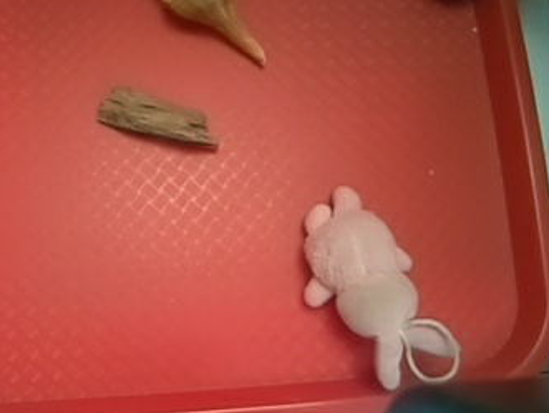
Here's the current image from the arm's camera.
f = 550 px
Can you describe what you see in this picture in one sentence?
A red tray holds a pale pink plush toy with a white loop, a rough piece of brown wood and part of a tan seashell.

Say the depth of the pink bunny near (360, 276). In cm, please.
About 30.2 cm.

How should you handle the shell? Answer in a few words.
Gently, without squeezing hard

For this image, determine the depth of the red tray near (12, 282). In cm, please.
About 29.0 cm.

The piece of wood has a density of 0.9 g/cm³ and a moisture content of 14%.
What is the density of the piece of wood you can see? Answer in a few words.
0.9 g/cm³

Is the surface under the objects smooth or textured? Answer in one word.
Textured

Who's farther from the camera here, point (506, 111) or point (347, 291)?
Point (506, 111).

